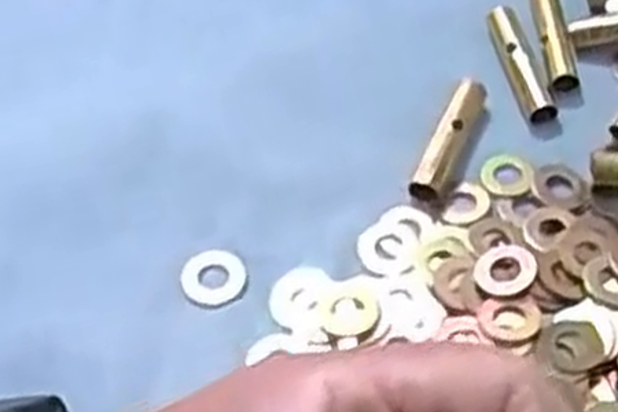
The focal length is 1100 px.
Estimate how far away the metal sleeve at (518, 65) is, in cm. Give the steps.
Edges: (495, 6), (545, 123)
Physical size ≈ 4.0 cm
Apparent size = √((545 - 495)² + (123 - 6)²) = 127 px
Distance from the camera = focal length × physical size / apparent size = 1100 × 4.0 / 127 = 34.6 cm
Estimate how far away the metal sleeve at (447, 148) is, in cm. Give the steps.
Edges: (478, 81), (419, 201)
Physical size ≈ 3.9 cm
Apparent size = √((478 - 419)² + (201 - 81)²) = 134 px
Distance from the camera = focal length × physical size / apparent size = 1100 × 3.9 / 134 = 32.0 cm
